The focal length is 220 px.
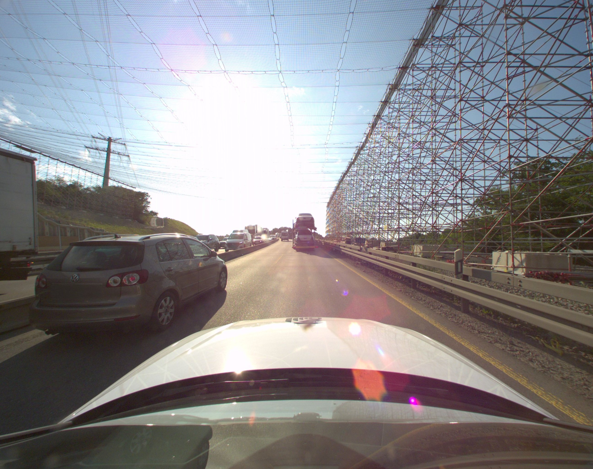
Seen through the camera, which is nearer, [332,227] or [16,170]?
[16,170]

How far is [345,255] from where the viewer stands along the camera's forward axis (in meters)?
16.4

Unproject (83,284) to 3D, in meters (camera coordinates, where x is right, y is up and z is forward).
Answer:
(-2.42, -0.56, 2.47)

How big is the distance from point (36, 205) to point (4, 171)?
3.80 feet

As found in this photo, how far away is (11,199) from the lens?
6.50m

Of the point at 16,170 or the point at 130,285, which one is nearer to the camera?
the point at 130,285

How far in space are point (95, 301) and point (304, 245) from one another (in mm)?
20777

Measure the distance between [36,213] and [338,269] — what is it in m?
10.7

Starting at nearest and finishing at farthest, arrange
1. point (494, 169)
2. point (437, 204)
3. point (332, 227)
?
point (494, 169) → point (437, 204) → point (332, 227)

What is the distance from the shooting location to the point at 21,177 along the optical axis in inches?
266

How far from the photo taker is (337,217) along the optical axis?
62.5m

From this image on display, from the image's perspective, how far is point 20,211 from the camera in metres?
6.71

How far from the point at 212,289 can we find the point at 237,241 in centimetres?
1705

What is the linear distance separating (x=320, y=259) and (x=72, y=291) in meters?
12.3

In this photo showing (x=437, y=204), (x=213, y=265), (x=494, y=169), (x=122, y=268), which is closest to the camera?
(x=122, y=268)

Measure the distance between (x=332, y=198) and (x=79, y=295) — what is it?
78.5 meters

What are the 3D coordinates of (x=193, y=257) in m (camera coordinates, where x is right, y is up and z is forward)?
(-2.35, -0.52, 4.88)

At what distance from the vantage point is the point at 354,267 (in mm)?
10301

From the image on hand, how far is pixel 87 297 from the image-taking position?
2.48 metres

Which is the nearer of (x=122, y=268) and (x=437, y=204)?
(x=122, y=268)

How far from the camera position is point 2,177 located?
6.33 metres

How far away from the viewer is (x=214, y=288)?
220 inches

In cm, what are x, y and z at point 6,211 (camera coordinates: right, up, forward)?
(-849, 60, 641)
